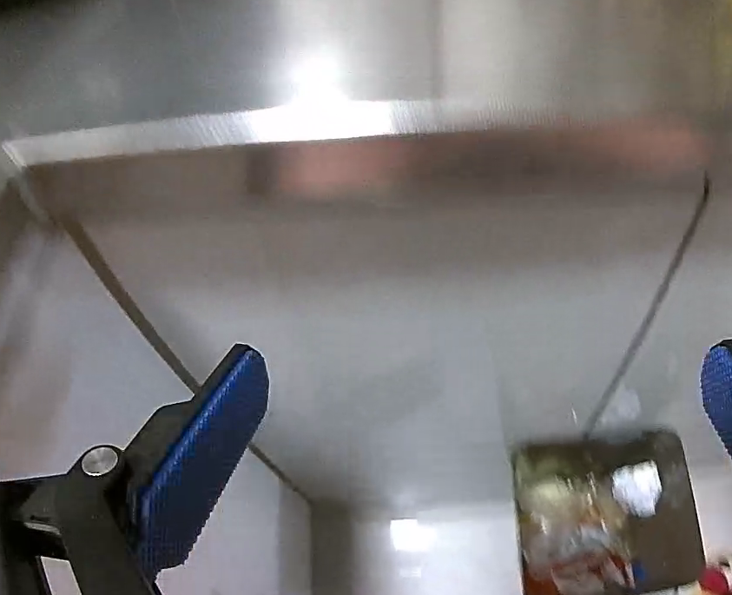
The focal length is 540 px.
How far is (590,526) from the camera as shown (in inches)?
20.72

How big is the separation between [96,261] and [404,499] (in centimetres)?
61.6

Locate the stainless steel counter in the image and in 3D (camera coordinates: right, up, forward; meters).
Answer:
(471, 47), at (0.044, 0.111, 0.216)

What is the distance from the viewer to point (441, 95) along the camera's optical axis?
195mm

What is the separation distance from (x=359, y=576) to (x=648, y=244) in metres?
0.739

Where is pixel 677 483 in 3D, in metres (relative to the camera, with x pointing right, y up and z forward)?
(0.323, -0.221, 0.492)

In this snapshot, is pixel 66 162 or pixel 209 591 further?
pixel 209 591

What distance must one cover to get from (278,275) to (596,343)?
23.6cm

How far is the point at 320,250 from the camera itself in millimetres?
296

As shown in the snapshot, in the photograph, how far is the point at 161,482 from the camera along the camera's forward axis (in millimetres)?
80

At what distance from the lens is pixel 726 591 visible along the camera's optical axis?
61.9 centimetres

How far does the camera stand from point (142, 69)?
238 millimetres

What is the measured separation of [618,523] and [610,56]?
20.20 inches

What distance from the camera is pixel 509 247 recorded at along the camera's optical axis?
28.6 cm

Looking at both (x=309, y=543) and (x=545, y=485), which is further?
(x=309, y=543)

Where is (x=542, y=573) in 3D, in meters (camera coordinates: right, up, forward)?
(0.168, -0.306, 0.502)

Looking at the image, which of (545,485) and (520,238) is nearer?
(520,238)

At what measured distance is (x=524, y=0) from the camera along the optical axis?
9.52 inches
